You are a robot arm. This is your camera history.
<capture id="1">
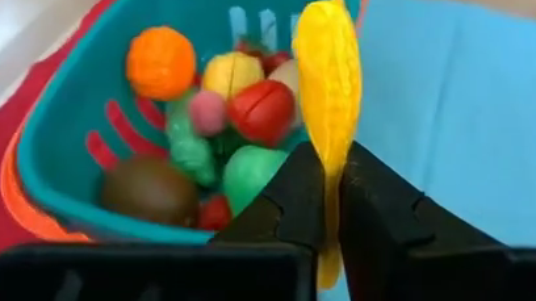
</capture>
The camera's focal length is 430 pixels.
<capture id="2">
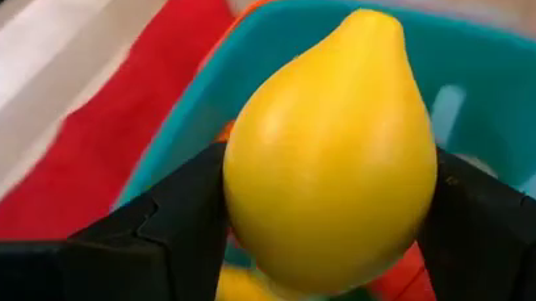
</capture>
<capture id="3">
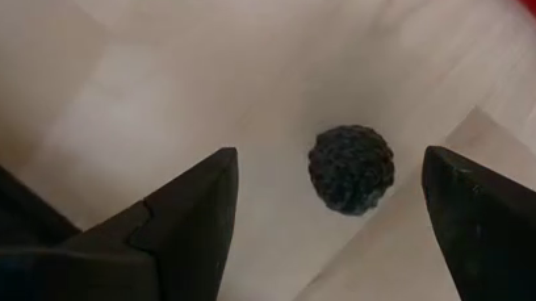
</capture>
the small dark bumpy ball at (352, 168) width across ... 22 millimetres
